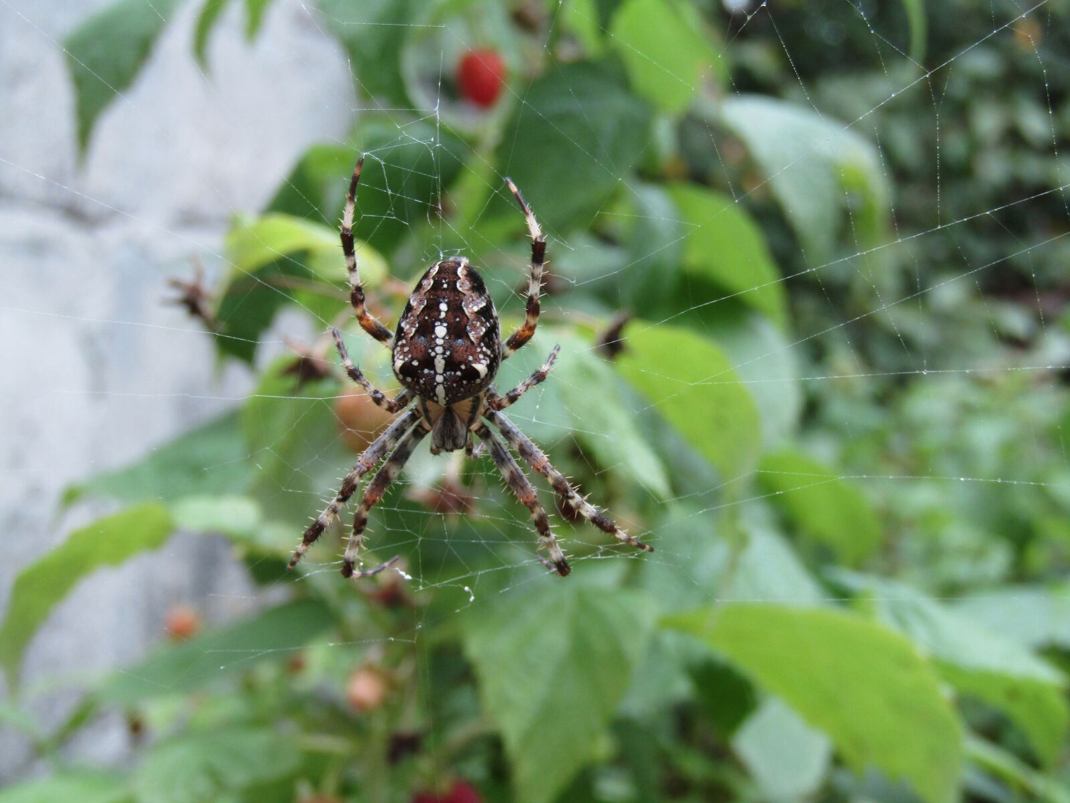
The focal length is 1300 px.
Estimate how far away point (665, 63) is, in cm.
11.2
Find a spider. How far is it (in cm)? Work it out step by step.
Location: (449, 391)
Edge pixels: (363, 160), (543, 565)
Size in pixels = √((543 − 363)² + (565 − 160)²) = 443 px
Physical size ≈ 3.8 cm
Distance from the camera = focal length × physical size ÷ size in pixels = 1300 × 3.8 ÷ 443 = 11.2 cm
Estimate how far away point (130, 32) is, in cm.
10.6
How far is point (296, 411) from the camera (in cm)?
10.3
